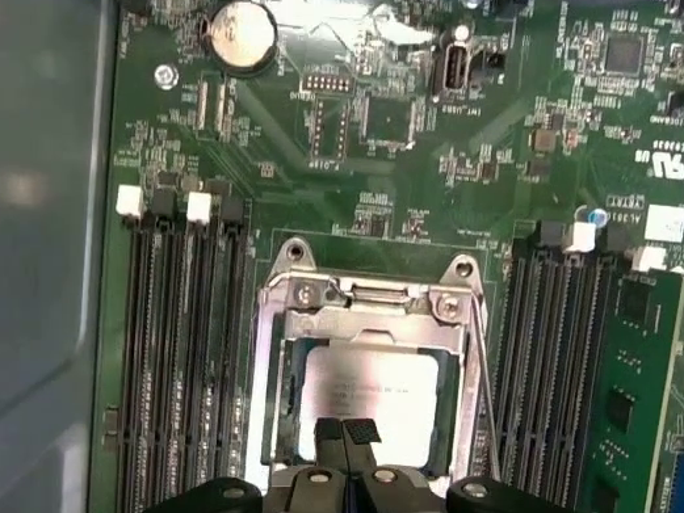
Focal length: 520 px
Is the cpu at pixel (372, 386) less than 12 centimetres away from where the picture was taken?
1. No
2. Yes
1.
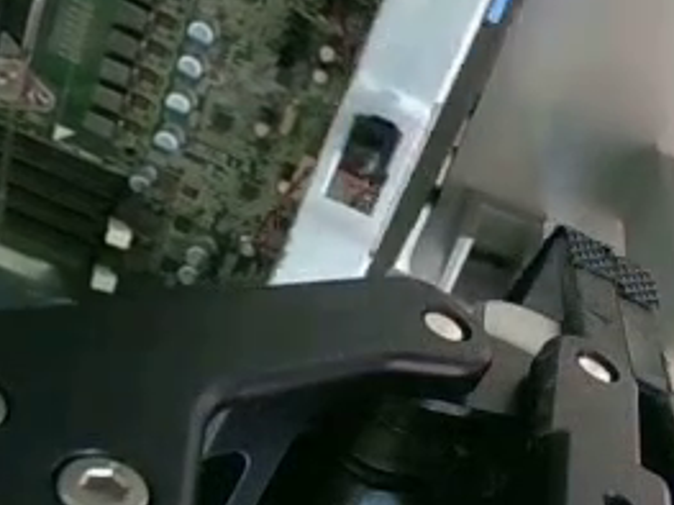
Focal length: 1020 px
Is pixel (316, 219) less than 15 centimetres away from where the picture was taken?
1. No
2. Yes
1.
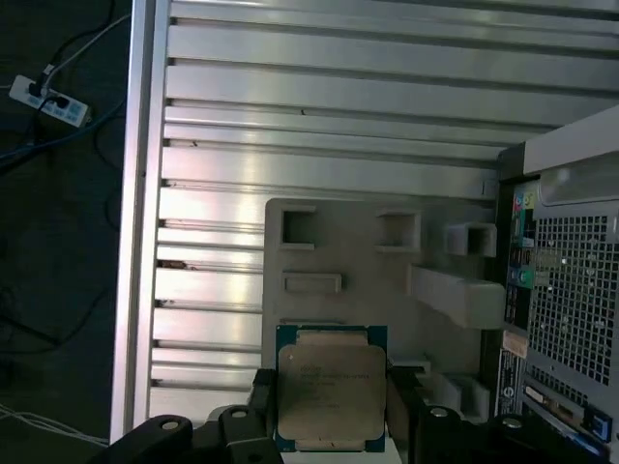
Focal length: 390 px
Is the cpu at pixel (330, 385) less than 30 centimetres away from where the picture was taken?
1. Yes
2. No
1.
